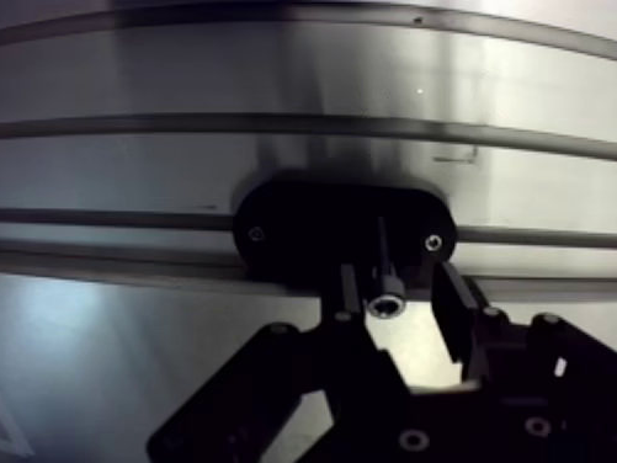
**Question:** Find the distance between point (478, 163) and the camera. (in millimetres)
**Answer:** Approximately 206 millimetres.

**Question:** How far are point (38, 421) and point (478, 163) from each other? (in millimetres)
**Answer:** Approximately 349 millimetres.

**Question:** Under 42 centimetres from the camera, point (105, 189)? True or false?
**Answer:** True.

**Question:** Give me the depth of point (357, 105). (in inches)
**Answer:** Approximately 7.8 inches.

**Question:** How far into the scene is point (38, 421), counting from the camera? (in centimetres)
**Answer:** Approximately 29.9 centimetres.

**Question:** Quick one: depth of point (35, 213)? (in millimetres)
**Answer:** Approximately 231 millimetres.

